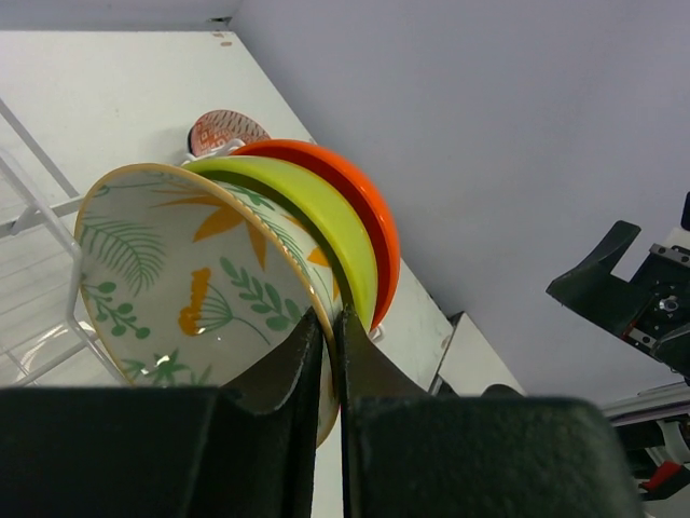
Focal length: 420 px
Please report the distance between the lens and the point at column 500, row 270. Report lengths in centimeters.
Roughly 79.5 cm from the viewpoint.
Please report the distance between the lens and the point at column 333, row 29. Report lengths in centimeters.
Roughly 73.2 cm from the viewpoint.
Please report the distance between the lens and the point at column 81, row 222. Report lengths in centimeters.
Roughly 16.4 cm from the viewpoint.
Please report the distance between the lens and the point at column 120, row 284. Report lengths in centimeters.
Roughly 18.3 cm from the viewpoint.
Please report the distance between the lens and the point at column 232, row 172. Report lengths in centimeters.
Roughly 15.5 cm from the viewpoint.
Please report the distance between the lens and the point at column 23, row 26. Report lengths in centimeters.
Roughly 48.7 cm from the viewpoint.
